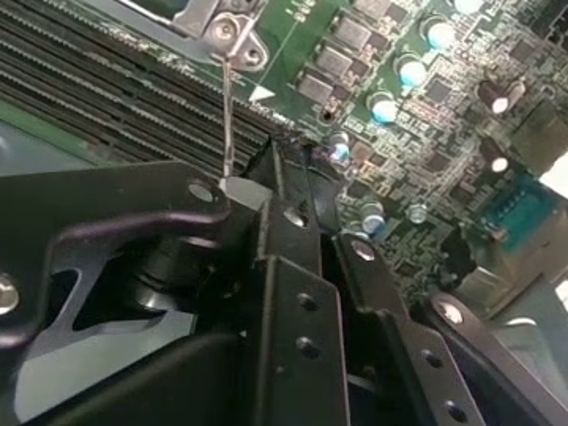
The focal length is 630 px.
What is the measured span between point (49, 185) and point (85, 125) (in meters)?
0.127

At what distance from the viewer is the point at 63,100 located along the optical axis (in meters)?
0.204

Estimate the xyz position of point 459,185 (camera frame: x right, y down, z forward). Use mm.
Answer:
(62, -10, 227)

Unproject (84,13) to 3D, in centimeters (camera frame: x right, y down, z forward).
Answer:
(-6.1, -6.1, 18.8)

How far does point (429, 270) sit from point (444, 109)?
0.068 meters

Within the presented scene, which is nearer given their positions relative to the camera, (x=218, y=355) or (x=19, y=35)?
(x=218, y=355)

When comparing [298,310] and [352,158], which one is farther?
[352,158]

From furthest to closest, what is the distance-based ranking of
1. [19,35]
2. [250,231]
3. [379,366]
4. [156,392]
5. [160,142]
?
[160,142] → [19,35] → [250,231] → [379,366] → [156,392]

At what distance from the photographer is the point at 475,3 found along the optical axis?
18.4 cm

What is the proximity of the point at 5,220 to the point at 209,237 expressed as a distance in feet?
0.124

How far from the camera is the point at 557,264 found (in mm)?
209

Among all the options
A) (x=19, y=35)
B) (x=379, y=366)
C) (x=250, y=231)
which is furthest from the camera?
(x=19, y=35)

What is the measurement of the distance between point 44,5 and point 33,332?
14.8 centimetres

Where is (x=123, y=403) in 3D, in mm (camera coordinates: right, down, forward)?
(-18, 21, 69)

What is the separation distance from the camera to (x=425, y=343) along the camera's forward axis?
98mm

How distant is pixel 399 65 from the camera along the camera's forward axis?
0.647 ft

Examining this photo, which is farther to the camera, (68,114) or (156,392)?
(68,114)

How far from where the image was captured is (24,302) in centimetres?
6.9

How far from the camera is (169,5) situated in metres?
0.184

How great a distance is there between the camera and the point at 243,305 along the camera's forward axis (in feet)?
0.317

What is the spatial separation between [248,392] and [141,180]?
4.4cm

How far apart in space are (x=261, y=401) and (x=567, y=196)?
0.514ft

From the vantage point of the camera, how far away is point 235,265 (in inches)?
4.46
